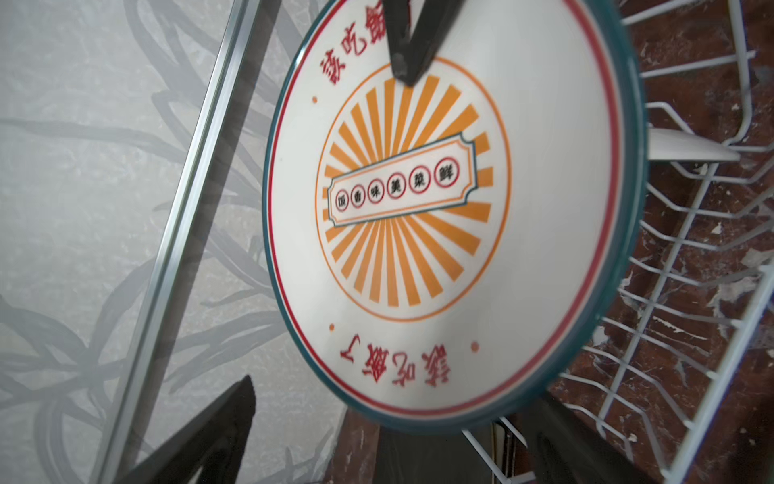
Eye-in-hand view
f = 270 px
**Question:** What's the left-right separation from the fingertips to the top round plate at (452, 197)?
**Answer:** Right 0.031 meters

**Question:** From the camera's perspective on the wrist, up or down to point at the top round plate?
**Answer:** Up

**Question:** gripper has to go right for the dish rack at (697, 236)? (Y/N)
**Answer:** Y

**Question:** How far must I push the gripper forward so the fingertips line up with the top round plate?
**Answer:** 0.052 meters

